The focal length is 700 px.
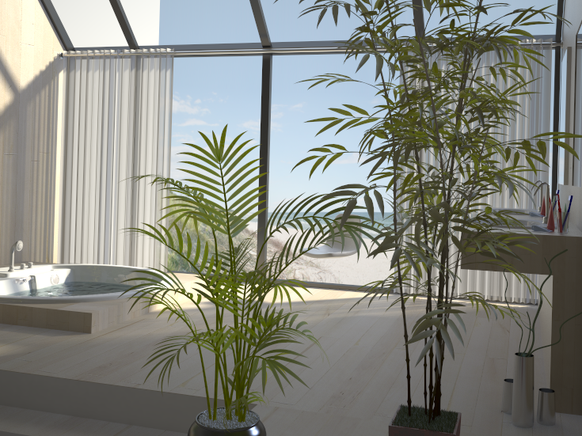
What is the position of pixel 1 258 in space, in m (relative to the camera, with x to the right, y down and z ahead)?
(-2.50, 0.34, 6.18)

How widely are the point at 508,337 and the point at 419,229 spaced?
9.71 feet

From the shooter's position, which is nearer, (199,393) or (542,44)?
(199,393)

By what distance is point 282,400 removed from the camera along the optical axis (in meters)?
3.20

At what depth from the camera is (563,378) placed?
10.2 ft

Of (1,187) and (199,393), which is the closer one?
(199,393)

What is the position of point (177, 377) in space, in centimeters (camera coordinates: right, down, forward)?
(-55, 77, 351)

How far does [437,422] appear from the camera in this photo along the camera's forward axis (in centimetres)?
219

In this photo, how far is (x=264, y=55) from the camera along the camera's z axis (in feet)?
20.3

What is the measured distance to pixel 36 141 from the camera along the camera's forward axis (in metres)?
6.47

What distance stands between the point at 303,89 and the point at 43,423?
1360cm

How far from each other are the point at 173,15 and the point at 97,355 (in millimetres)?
12908

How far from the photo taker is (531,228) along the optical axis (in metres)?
3.27

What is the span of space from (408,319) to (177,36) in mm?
12147

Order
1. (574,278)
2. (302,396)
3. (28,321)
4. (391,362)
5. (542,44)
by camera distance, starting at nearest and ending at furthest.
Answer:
(574,278)
(302,396)
(391,362)
(28,321)
(542,44)

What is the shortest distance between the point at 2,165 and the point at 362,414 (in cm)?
432

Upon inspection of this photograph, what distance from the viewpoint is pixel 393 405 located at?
125 inches

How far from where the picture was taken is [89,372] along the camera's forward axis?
3.56 m

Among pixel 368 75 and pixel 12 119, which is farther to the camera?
pixel 368 75

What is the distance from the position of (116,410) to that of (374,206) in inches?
523

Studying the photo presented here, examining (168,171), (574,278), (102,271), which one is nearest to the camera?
(574,278)

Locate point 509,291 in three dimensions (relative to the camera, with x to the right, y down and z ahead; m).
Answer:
(1.72, 0.58, 5.54)

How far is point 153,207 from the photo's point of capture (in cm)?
650
